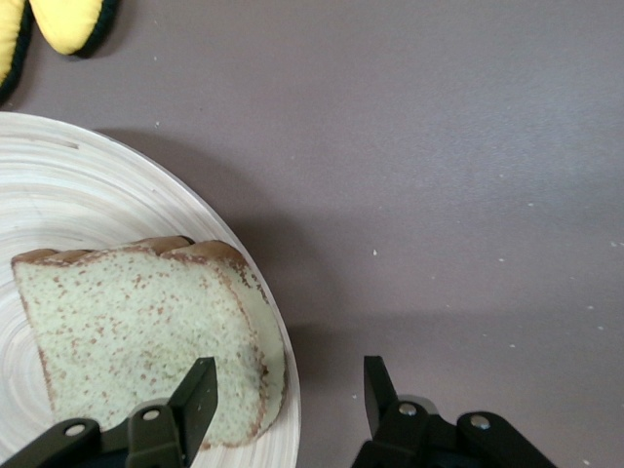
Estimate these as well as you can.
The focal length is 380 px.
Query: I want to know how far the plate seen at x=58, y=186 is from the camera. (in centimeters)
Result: 20.7 cm.
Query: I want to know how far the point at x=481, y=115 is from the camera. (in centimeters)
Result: 20.5 cm.
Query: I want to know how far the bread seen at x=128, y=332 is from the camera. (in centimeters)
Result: 19.0 cm.
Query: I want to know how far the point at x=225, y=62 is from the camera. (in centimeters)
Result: 21.7 cm.
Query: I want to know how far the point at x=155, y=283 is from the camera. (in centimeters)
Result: 18.1 cm.
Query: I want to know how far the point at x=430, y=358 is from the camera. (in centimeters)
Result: 21.8 cm.
